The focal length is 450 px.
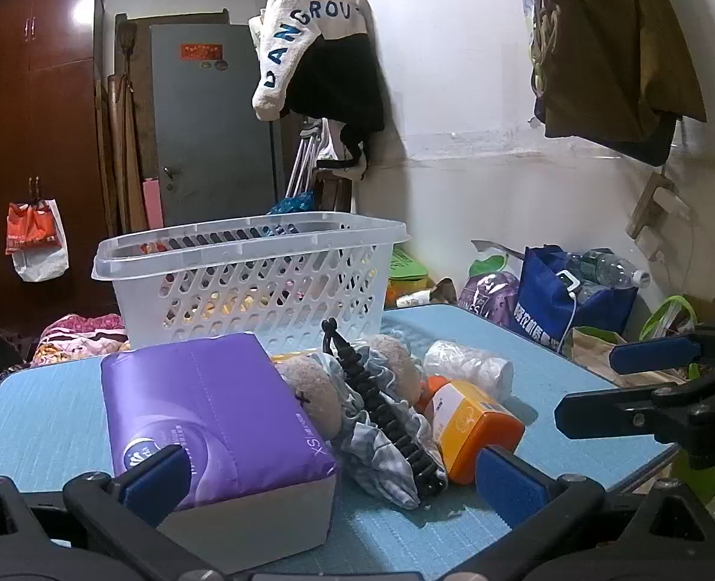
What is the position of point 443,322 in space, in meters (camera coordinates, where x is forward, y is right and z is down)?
(0.548, 0.106, 0.039)

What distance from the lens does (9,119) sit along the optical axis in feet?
5.814

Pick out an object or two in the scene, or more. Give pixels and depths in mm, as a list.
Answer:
- bench [43,432]: 293 mm
- purple tissue pack [211,419]: 189 mm

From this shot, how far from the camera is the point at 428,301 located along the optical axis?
4.356ft

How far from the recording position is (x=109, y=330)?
1.203 m

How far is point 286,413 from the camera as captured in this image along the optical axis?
0.204 meters

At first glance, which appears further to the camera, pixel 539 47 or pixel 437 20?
pixel 437 20

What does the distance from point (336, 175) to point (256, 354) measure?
1684 mm

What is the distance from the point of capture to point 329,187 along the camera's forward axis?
77.42 inches

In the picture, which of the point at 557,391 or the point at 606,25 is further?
the point at 606,25

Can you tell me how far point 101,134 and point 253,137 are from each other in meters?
0.995

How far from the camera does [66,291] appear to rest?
2.133 metres

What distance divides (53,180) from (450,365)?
97.37 inches

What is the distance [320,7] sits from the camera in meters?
1.381

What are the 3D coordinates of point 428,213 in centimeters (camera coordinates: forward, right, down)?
(141.6, 22.9, -24.9)

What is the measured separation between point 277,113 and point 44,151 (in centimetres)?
155.3

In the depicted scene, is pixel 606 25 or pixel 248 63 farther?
pixel 248 63

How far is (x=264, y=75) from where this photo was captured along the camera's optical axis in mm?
1325
